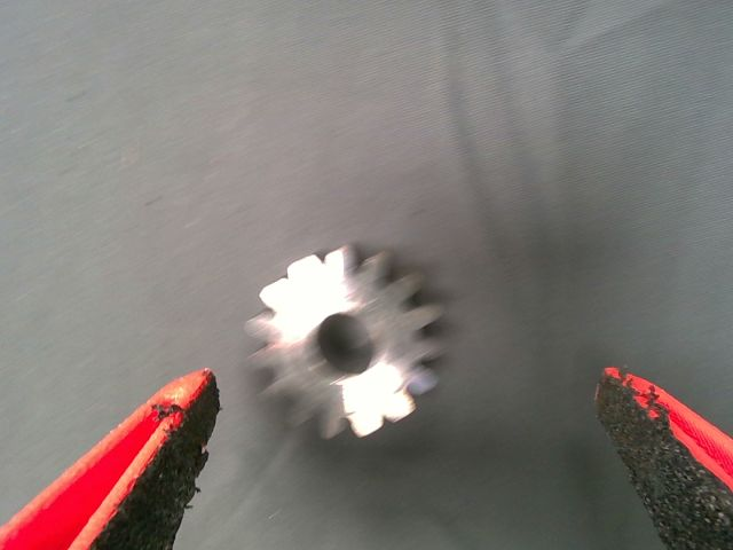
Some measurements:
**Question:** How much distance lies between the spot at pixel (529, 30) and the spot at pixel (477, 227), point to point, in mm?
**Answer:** 53 mm.

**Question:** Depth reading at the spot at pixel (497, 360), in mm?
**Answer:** 123 mm.

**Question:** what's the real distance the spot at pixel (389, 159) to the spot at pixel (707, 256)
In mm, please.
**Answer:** 90 mm.

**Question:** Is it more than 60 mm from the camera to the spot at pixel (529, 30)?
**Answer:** Yes.

